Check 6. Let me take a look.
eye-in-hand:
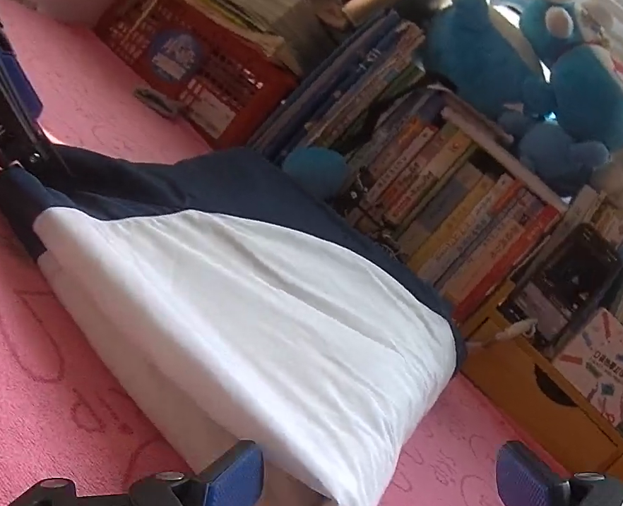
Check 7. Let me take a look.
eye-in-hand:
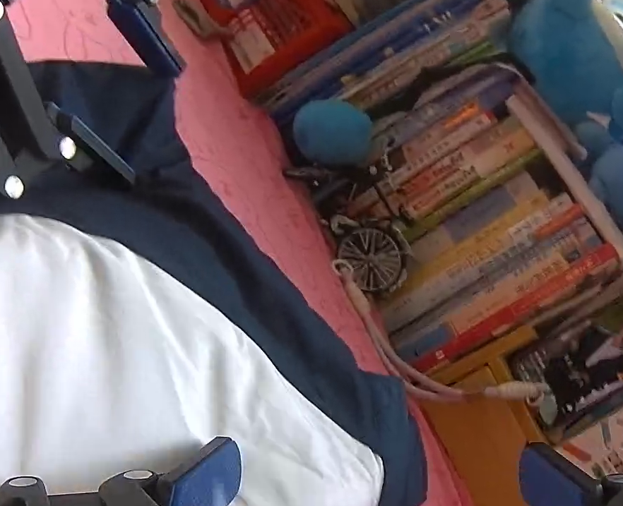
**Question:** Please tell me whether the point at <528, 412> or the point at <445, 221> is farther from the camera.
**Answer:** The point at <445, 221>.

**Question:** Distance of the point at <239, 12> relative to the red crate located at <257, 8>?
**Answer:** 24 millimeters.

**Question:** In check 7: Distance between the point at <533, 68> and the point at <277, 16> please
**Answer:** 267 millimeters.

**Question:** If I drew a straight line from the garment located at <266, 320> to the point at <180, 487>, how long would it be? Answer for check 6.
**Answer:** 125 millimeters.

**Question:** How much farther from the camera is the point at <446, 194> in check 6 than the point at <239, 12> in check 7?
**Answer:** 110 millimeters.

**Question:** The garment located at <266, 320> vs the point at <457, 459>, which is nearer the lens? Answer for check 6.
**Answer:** The garment located at <266, 320>.

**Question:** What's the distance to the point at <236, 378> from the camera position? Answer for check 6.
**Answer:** 158 millimeters.

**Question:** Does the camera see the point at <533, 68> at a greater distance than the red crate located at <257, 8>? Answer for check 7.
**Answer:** No.

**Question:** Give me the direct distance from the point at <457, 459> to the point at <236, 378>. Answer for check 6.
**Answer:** 278 millimeters.

